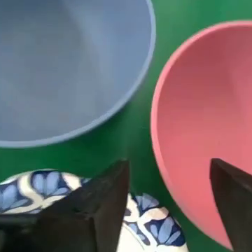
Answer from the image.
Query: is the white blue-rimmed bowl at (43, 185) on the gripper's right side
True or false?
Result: false
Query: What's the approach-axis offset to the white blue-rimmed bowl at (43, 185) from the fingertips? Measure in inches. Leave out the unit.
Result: 0.7
